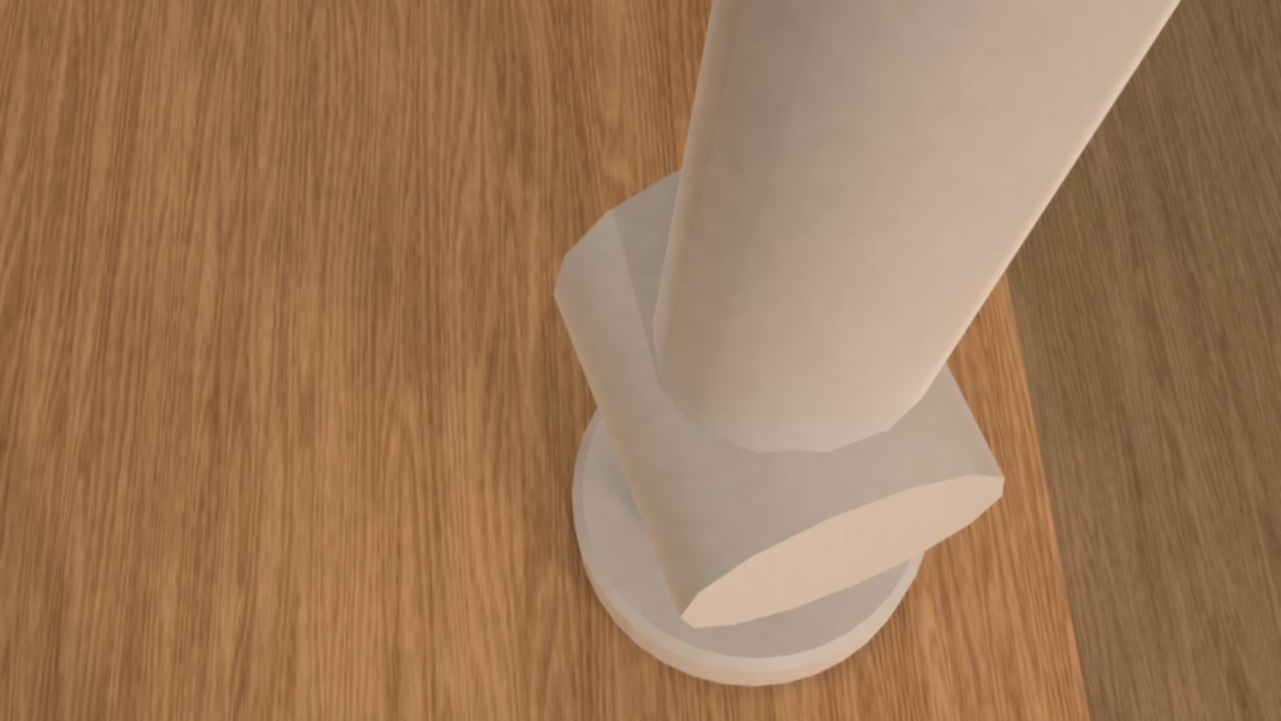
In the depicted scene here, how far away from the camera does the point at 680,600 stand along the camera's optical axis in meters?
0.380

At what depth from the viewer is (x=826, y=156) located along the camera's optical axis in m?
0.240

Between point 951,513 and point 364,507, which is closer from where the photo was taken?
point 951,513

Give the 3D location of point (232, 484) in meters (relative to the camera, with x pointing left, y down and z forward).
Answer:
(0.159, 0.048, 0.536)

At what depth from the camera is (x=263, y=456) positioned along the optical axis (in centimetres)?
54.0

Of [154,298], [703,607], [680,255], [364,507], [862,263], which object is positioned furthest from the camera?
[154,298]

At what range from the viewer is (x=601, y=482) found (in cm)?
49.7

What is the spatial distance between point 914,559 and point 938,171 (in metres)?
0.275

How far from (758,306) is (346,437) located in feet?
0.946

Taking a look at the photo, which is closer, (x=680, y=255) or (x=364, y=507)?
(x=680, y=255)

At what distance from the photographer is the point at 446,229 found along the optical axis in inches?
22.79

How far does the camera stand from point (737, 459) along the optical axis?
0.357m

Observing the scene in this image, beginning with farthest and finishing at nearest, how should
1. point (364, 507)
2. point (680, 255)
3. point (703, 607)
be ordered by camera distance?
point (364, 507) → point (703, 607) → point (680, 255)

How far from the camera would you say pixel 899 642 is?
50.7 centimetres

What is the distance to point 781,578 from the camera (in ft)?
1.270

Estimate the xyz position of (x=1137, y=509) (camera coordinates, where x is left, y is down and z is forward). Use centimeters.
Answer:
(-54.5, 16.3, 150.7)

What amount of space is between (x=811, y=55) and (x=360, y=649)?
1.159 feet

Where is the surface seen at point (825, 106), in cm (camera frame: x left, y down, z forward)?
(-3.1, -4.2, 22.9)

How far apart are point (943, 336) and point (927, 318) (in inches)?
0.62

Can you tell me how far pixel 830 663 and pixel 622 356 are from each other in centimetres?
16.9

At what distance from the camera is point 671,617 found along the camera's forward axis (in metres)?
0.477

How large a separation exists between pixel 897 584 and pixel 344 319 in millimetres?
245

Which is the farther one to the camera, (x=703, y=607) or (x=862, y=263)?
(x=703, y=607)
